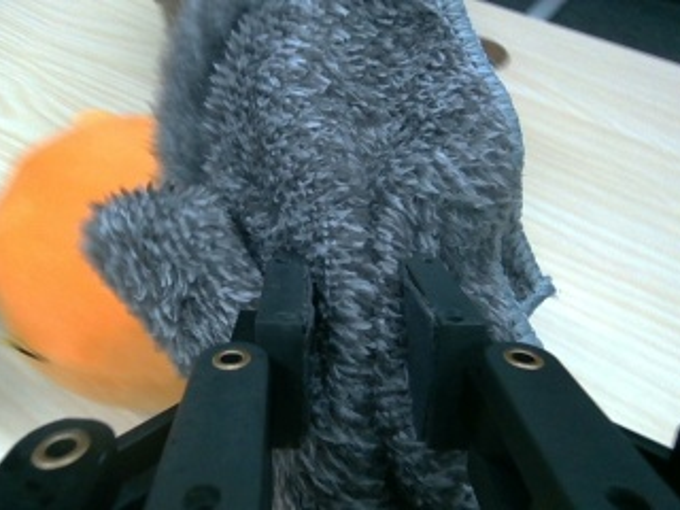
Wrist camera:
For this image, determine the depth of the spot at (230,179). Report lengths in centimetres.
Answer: 11cm
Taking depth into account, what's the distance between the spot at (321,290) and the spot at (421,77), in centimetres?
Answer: 7cm
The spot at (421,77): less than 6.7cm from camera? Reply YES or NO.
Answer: NO
